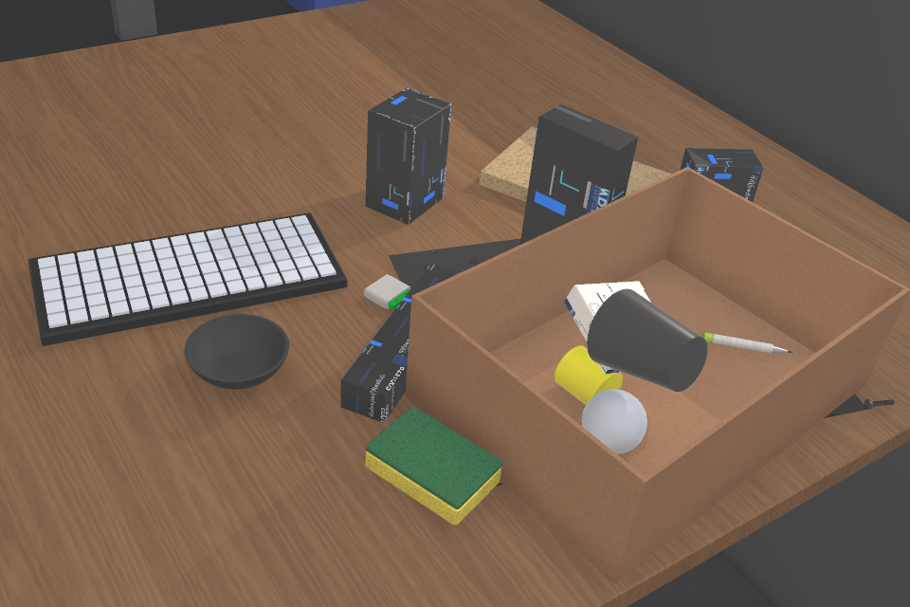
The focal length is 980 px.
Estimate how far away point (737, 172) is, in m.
1.108
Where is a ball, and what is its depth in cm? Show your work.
Pixel: (615, 419)
Edges: (592, 398), (642, 438)
Size in pixels = √((642 - 592)² + (438 - 398)²) = 64 px
Real size ≈ 5.5 cm
Depth = focal length · real size / size in pixels = 980 · 5.5 / 64 = 84.2 cm
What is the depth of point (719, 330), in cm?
101.5
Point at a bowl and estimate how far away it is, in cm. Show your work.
Pixel: (237, 351)
Edges: (184, 351), (287, 351)
Size in pixels = 287 - 184 = 103 px
Real size ≈ 9.3 cm
Depth = focal length · real size / size in pixels = 980 · 9.3 / 103 = 88.5 cm
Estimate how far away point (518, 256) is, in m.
0.903
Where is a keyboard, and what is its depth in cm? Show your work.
Pixel: (180, 277)
Edges: (35, 302), (331, 253)
Size in pixels = √((331 - 35)² + (302 - 253)²) = 300 px
Real size ≈ 29.8 cm
Depth = focal length · real size / size in pixels = 980 · 29.8 / 300 = 97.3 cm
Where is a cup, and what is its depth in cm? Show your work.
Pixel: (646, 342)
Edges: (594, 316), (701, 370)
Size in pixels = √((701 - 594)² + (370 - 316)²) = 120 px
Real size ≈ 9.8 cm
Depth = focal length · real size / size in pixels = 980 · 9.8 / 120 = 80.0 cm
